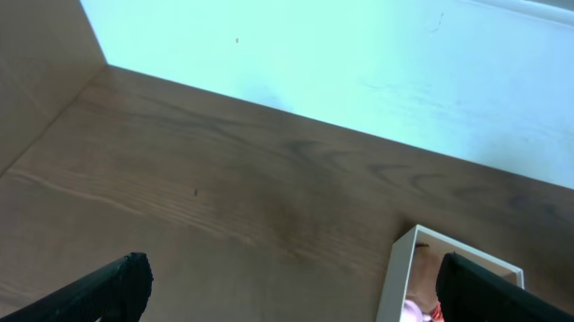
Depth to the surface at 21,253, please. Tell me briefly. About 51 centimeters.
Distance of the surface at 59,252 relative to the surface at 41,209? Tell me briefly. Looks like 10 centimeters.
Please identify which of the surface at 59,252 and the surface at 204,55 is nearest the camera. Tell me briefly. That's the surface at 59,252.
